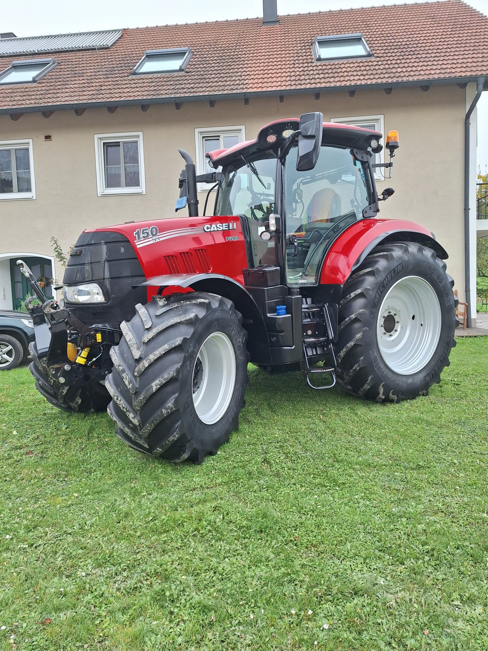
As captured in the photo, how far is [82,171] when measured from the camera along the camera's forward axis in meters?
10.3

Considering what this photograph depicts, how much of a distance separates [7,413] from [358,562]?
3.49 meters

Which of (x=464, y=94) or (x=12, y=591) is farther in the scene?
(x=464, y=94)

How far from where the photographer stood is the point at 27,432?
3.71 m

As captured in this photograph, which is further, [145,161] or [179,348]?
[145,161]

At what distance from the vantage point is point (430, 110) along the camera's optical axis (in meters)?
9.38

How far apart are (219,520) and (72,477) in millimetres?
1100

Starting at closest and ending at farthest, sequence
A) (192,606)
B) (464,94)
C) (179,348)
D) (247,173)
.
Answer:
(192,606) → (179,348) → (247,173) → (464,94)

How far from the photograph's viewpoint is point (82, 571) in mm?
1987

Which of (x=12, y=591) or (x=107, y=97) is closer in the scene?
(x=12, y=591)

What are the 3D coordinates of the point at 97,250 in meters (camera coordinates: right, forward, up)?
(-1.07, 3.36, 0.54)

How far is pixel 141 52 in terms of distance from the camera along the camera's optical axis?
11.8 meters

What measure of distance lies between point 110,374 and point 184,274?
88 centimetres

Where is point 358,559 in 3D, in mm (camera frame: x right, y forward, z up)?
(501, 2010, -1021)

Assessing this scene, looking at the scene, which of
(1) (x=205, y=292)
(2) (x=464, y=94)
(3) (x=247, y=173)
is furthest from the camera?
(2) (x=464, y=94)

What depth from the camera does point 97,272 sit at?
3355mm

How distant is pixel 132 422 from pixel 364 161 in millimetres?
3344

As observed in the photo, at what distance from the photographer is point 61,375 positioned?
10.6ft

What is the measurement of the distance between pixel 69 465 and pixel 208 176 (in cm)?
282

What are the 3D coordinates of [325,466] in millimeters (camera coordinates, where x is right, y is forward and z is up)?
(513, 2896, -883)

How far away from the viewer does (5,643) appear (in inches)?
63.8

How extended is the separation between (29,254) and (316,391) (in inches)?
336

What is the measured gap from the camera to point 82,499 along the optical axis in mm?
2586
